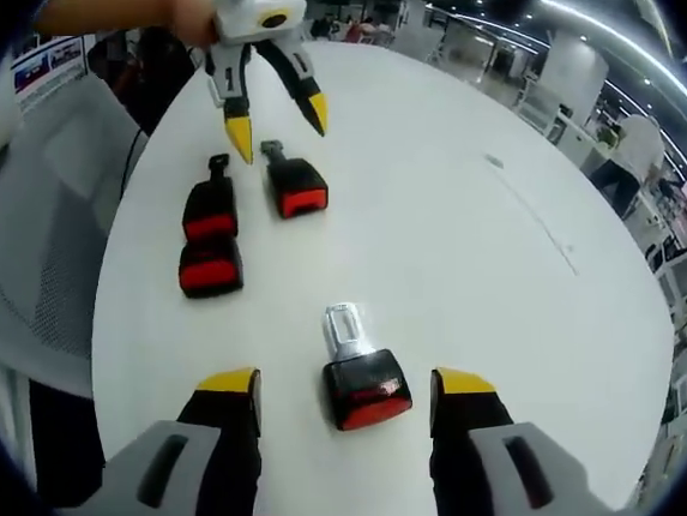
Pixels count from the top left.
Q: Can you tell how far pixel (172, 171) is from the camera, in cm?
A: Roughly 28.6 centimeters.
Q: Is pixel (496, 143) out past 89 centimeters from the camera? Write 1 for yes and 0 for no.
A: 0
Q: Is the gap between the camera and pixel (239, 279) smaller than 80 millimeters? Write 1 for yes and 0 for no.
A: 0
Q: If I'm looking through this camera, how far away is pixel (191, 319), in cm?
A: Around 17.5 centimeters.
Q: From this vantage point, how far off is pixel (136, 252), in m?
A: The camera is 0.201 meters from pixel (136, 252).
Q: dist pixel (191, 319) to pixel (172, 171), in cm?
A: Close to 23.9 centimeters.
